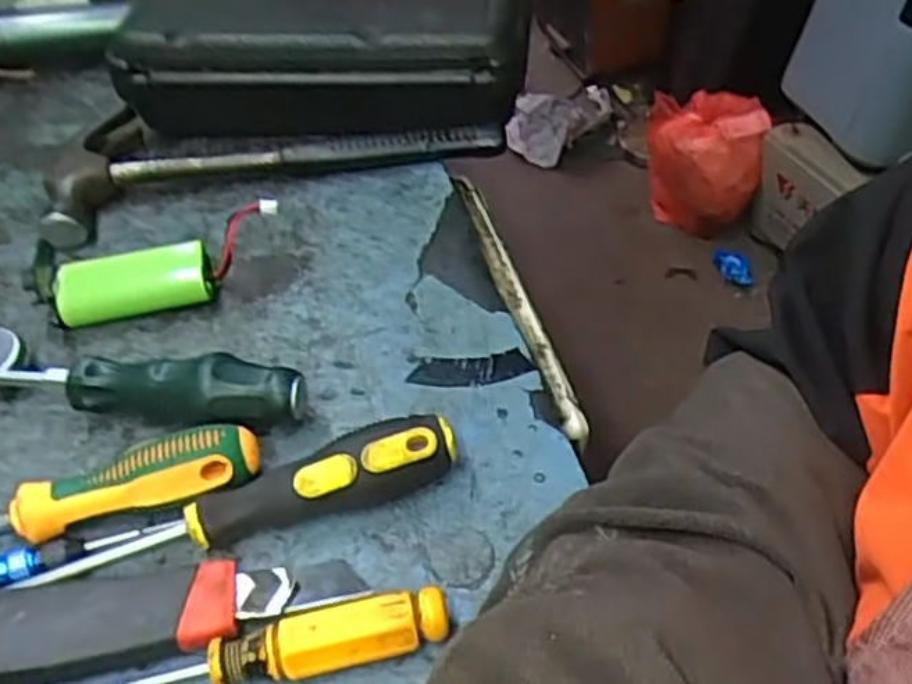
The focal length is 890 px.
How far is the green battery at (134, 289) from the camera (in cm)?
43.2
